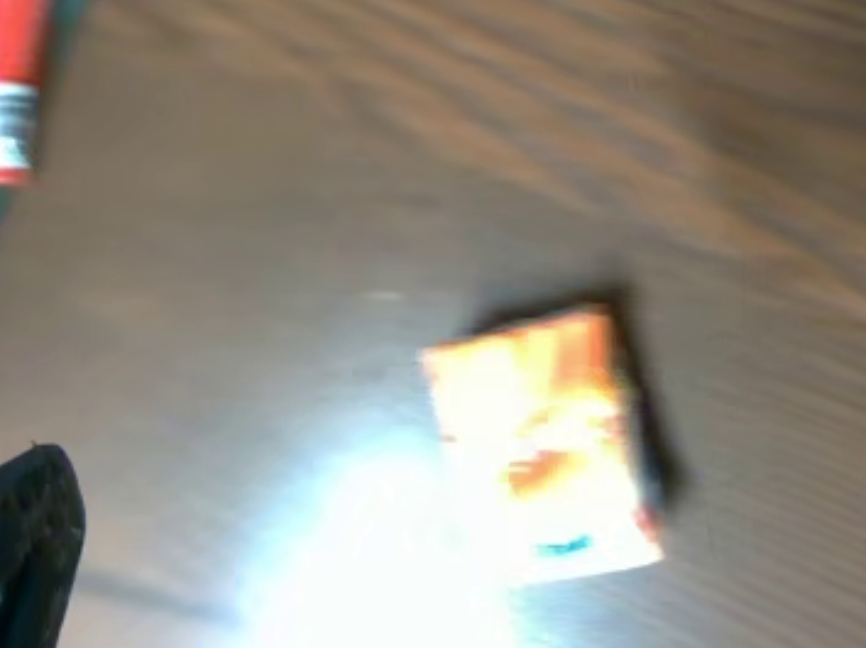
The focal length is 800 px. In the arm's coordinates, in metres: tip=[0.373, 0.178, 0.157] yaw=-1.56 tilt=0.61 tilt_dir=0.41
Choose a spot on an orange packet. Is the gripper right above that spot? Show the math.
Orange packet: pixel (532, 392)
Where the gripper would land: (591, 398)
Gap right in the image ~ -0.018 m
Gap up in the image ~ 0.001 m
Image right, in the arm's axes = (cos(yaw), sin(yaw)) = (cos(-1.56), sin(-1.56)) = (0.011, -1.000)
Image up, in the arm's axes = (-sin(yaw), cos(yaw)) = (1.000, 0.011)
Move = gap right * image right + gap up * image up = -0.018 * (0.011, -1.000) + 0.001 * (1.000, 0.011) = (0.001, 0.018) m
Target = tip + move = (0.373, 0.178) + (0.001, 0.018) = (0.374, 0.196) m
Distance to move = sqrt(0.001**2 + 0.018**2) = 0.018 m
Lined up (within 0.02 m)? 0.018 < 0.02, so yes
